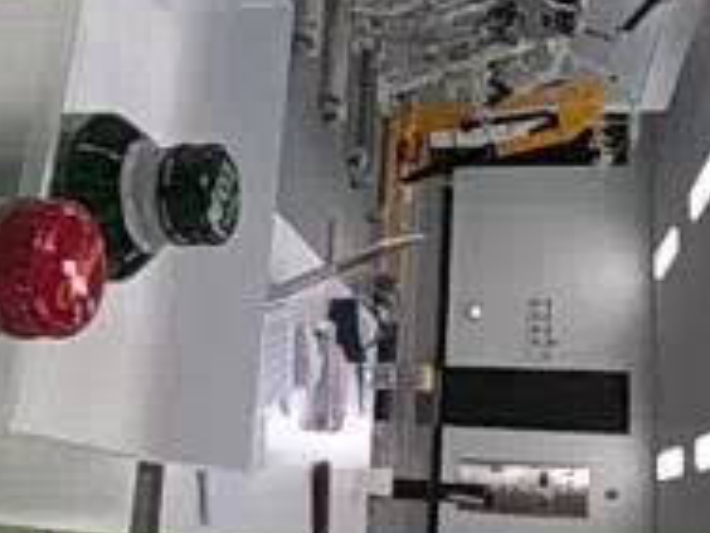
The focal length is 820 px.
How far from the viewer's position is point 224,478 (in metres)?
1.020

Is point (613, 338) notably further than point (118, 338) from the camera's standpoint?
Yes

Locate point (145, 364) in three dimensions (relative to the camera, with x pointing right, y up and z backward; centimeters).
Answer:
(-14.3, -6.7, -55.2)

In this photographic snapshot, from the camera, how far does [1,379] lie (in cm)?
26.6

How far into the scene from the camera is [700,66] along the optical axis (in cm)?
838.2

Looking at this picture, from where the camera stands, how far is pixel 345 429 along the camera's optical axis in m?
1.702

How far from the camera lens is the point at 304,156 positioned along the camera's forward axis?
4182 millimetres

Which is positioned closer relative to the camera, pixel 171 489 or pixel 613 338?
pixel 171 489

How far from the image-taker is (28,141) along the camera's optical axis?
300 millimetres

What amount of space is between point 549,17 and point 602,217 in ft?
24.601

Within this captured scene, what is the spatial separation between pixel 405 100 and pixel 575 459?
575.0 cm

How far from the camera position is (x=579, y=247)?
11.048 m

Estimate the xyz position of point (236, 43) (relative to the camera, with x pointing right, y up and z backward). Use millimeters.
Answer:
(-87, 161, -602)

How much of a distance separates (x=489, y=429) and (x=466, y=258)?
2.332m

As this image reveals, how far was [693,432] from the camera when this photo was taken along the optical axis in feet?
26.674

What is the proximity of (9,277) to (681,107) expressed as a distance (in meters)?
9.890

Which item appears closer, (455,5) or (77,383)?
(77,383)

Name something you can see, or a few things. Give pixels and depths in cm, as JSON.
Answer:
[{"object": "bin wall", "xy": [198, 334], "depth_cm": 55.3}]
